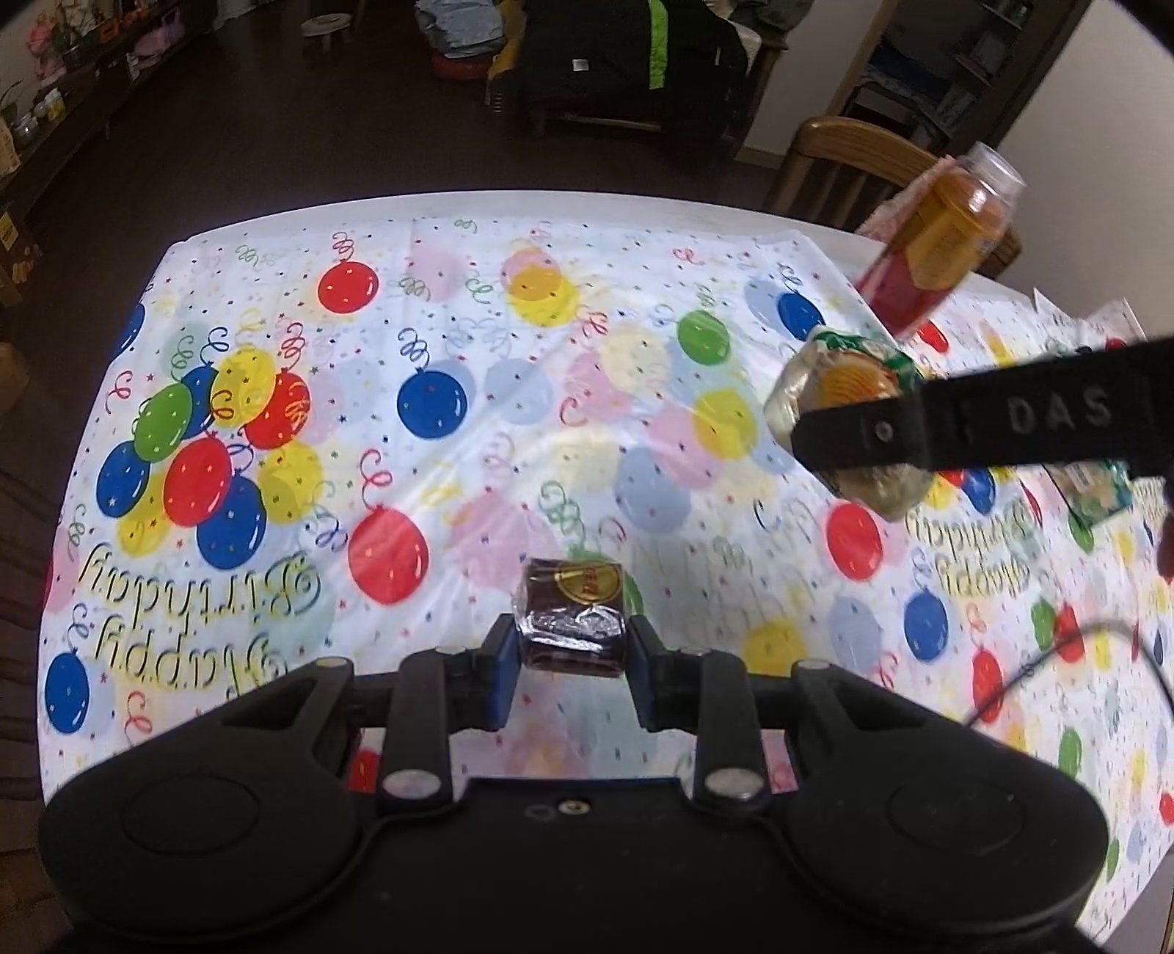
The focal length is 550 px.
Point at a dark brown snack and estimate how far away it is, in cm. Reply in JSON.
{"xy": [569, 610], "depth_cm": 15.0}
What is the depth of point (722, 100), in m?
1.339
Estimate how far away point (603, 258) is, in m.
0.355
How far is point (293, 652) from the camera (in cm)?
22.3
